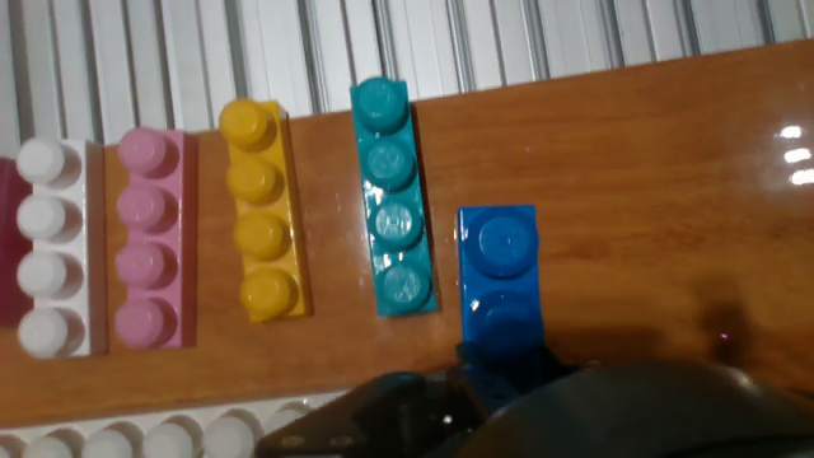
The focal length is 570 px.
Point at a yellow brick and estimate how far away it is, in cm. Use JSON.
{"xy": [275, 291], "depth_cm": 30.0}
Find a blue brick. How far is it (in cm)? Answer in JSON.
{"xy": [383, 120], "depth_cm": 28.9}
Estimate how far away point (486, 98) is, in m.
0.344
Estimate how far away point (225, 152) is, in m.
0.346
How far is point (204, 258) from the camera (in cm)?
34.1
